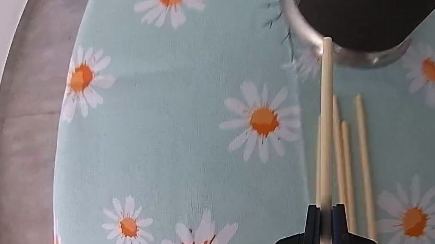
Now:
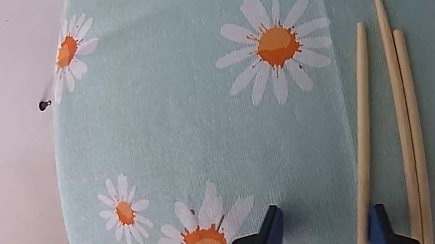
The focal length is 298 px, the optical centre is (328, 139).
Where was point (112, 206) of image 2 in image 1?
[116, 220]
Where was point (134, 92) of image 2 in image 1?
[148, 133]
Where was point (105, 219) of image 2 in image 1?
[107, 230]
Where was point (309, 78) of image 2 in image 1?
[283, 147]
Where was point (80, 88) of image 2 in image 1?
[93, 115]
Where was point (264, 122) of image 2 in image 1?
[251, 173]
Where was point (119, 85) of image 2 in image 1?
[134, 123]
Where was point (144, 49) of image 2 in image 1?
[160, 100]
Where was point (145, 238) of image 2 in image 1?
out of view
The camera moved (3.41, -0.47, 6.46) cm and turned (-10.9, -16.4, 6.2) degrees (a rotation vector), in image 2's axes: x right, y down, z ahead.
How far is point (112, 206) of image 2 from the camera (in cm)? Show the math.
Same point in image 1: (116, 220)
Lens distortion: too large to triangulate
Estimated depth ≈ 12.8 cm
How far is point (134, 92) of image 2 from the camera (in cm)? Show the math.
Same point in image 1: (148, 133)
Lens distortion: too large to triangulate
Estimated depth ≈ 13.2 cm
